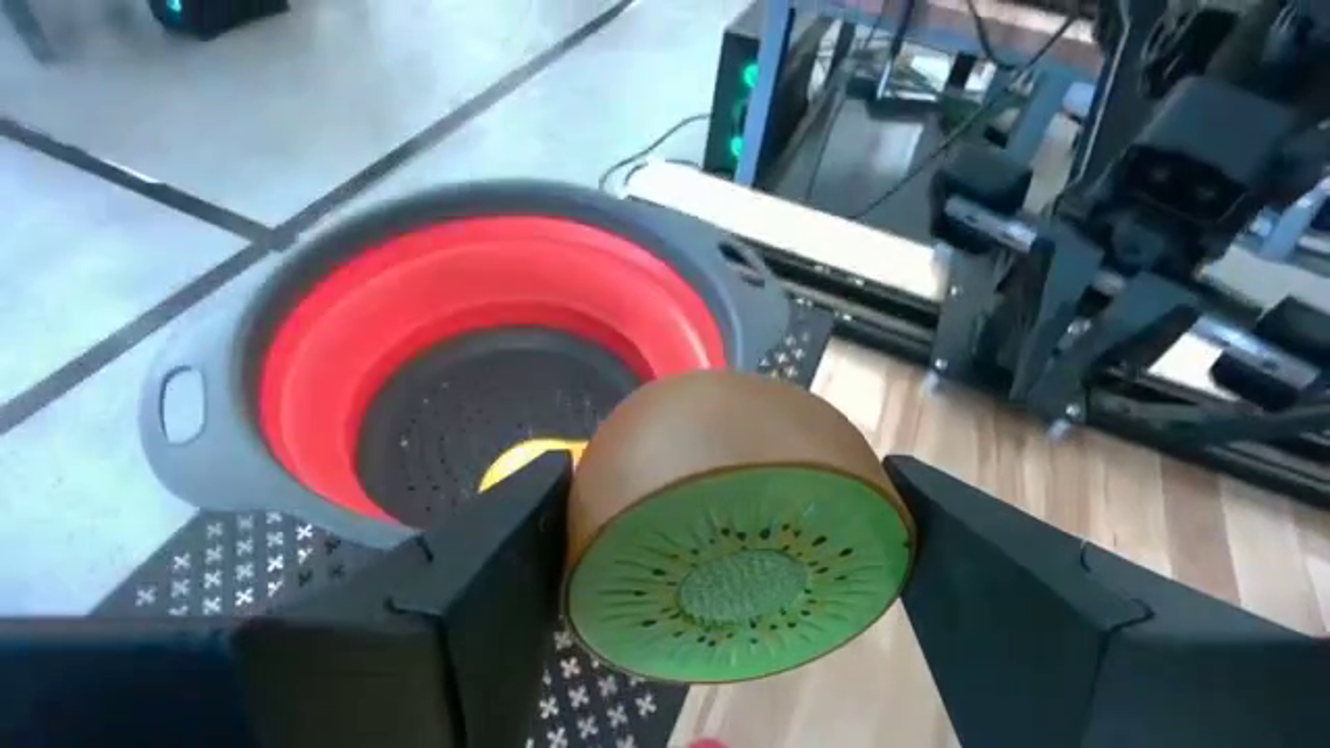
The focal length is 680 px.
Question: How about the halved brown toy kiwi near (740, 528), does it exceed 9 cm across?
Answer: No.

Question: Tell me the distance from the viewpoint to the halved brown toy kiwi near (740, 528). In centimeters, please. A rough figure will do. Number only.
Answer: 8

